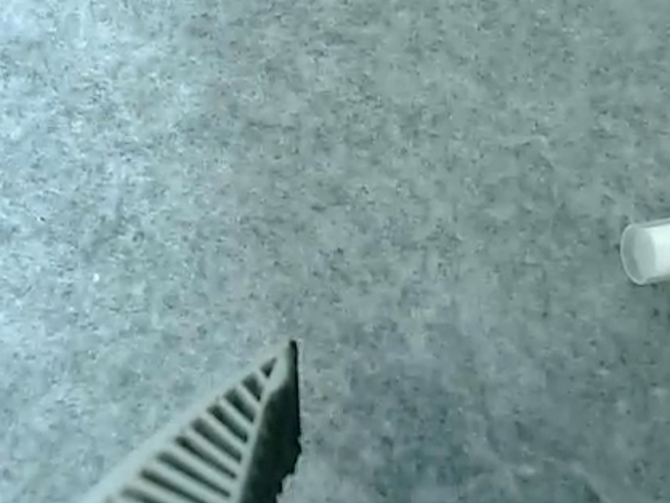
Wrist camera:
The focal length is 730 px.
Could you check if the surface at [271, 154] is closer to the camera than 4.9 inches?
Options: No | Yes
No
Estimate the camera's range to the surface at [202, 119].
Options: 13.6 inches | 8.5 inches
8.5 inches
Estimate the distance between the camera and the surface at [234, 80].
Options: 15.7 inches | 8.7 inches
8.7 inches
